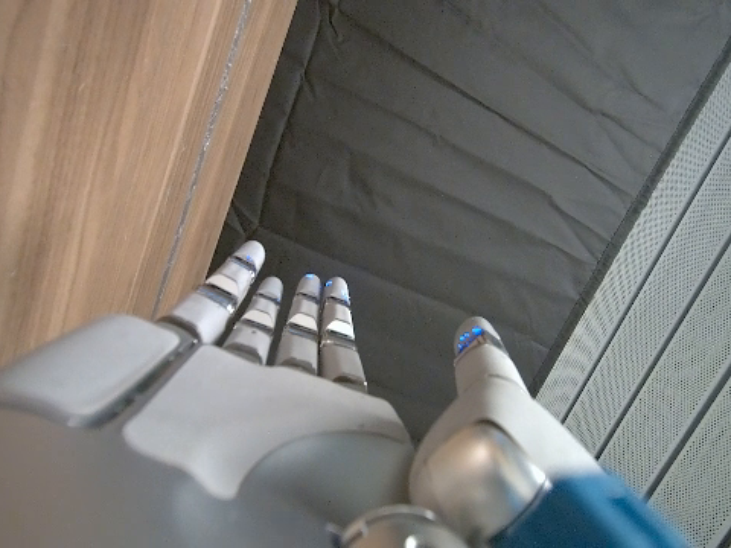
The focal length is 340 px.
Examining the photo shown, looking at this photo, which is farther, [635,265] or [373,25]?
[635,265]

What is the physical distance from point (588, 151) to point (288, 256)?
2.172 ft

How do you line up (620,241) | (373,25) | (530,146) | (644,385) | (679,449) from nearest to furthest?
(373,25) → (530,146) → (620,241) → (679,449) → (644,385)

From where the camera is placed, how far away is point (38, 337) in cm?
21.4

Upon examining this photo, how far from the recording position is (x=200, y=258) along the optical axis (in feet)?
1.858

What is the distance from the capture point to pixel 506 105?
27.71 inches

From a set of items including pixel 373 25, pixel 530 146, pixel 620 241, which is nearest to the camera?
pixel 373 25

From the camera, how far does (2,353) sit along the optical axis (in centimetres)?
18.7

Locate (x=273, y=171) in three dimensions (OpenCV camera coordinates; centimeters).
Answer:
(-18.0, -18.3, 65.8)

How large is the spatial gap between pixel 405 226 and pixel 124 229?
0.528 m

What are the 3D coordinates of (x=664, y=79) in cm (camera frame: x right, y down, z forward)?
(61.1, -36.6, 74.4)

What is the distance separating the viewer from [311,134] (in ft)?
2.152

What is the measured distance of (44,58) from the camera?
151mm

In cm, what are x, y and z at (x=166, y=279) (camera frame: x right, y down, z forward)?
(-26.1, 0.7, 43.4)

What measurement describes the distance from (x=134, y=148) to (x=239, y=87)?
250 millimetres

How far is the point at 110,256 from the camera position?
0.897ft

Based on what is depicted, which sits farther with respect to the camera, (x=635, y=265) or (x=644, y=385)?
(x=635, y=265)

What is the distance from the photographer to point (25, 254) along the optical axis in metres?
0.179

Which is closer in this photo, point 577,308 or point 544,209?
point 544,209

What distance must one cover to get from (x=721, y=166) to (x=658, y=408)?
0.889m

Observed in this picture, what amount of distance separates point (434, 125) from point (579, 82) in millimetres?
305

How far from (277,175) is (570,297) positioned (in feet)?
2.306

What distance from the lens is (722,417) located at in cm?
108.8
